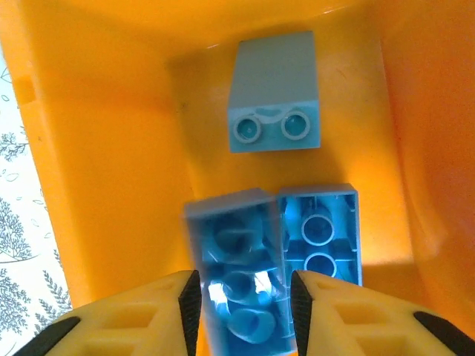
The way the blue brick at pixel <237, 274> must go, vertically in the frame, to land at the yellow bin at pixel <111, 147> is up.
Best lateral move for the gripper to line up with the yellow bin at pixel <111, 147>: left.
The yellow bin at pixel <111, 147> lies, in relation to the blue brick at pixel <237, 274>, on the left side of it in the image.
